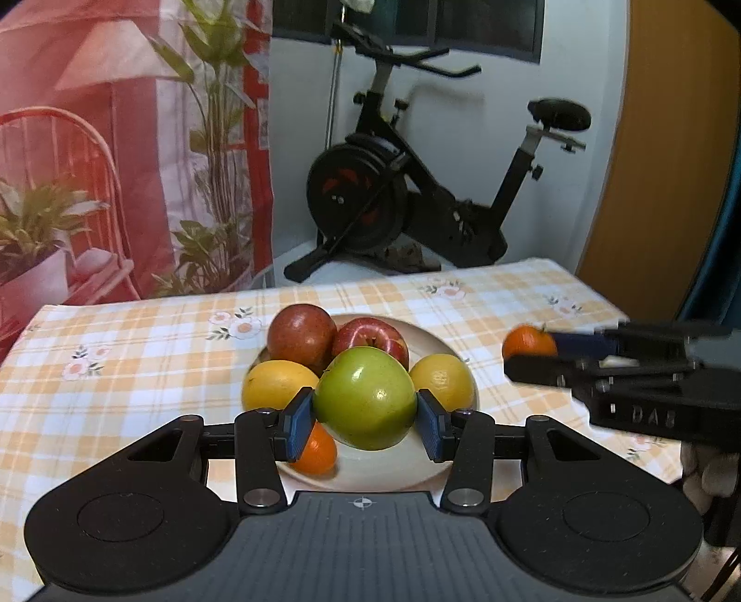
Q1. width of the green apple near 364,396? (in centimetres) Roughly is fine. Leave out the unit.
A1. 4

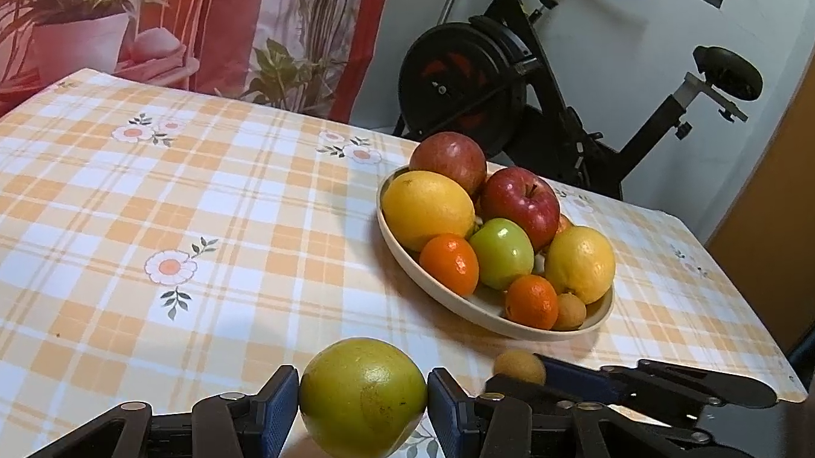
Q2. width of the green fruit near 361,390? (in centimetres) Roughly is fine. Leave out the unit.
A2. 4

